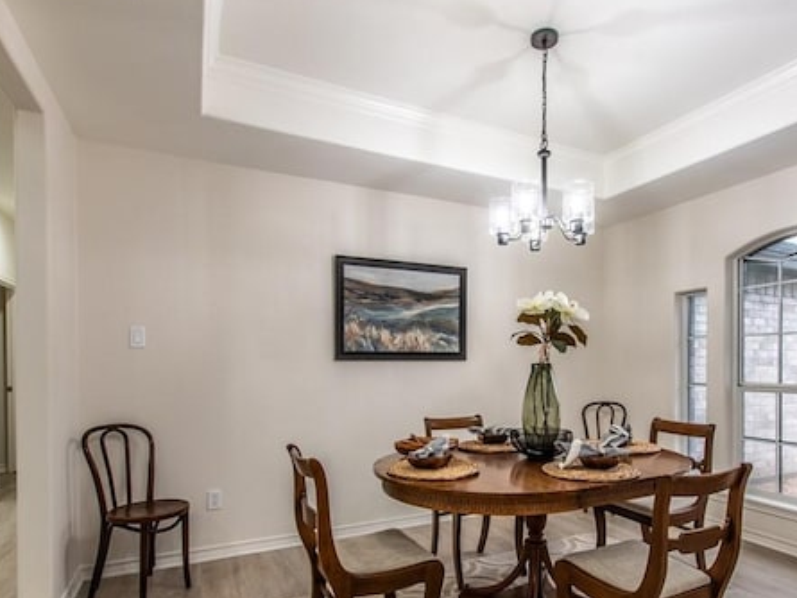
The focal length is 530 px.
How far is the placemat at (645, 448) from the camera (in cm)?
264.6
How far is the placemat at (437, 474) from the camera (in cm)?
210.2
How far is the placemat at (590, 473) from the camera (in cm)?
206.8
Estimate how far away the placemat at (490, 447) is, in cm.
266.8
